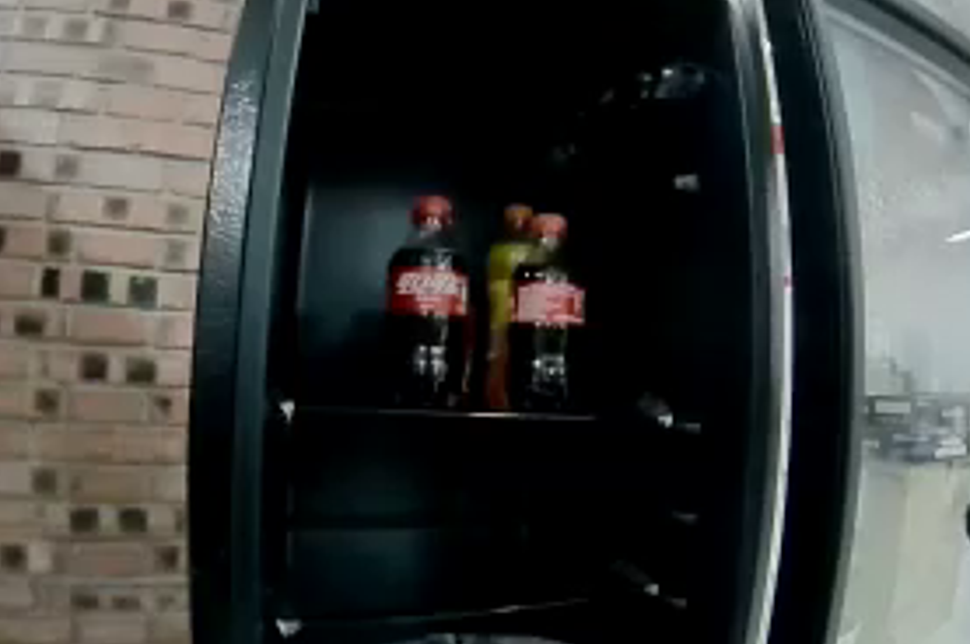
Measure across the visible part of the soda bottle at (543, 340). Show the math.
Real size ≈ 16.1 cm
Edge pixels: (535, 412), (559, 217)
Size in the image = √((559 - 535)² + (412 - 217)²) = 196 px
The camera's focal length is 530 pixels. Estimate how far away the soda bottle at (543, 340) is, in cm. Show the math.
Depth = focal length × real size / size in the image = 530 × 16.1 / 196 = 43.5 cm
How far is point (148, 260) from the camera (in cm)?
74.3
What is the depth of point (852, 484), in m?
0.278
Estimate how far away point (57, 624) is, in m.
0.691
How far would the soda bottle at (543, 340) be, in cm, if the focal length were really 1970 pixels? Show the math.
Depth = focal length × real size / size in the image = 1970 × 16.1 / 196 = 161.8 cm
